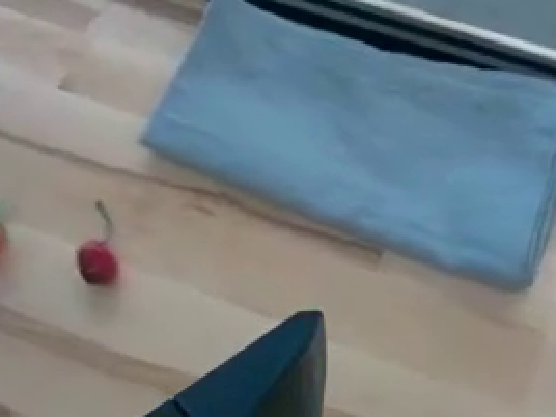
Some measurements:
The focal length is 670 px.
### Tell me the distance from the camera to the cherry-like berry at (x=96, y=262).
Maybe 38.4 centimeters.

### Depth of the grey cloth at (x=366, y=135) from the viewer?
It's roughly 40.6 centimeters from the lens.

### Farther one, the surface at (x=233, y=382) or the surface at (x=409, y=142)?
The surface at (x=409, y=142) is farther.

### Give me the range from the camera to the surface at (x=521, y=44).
It's 41.0 centimeters away.

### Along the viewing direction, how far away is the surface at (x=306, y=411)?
Approximately 9.0 centimeters.

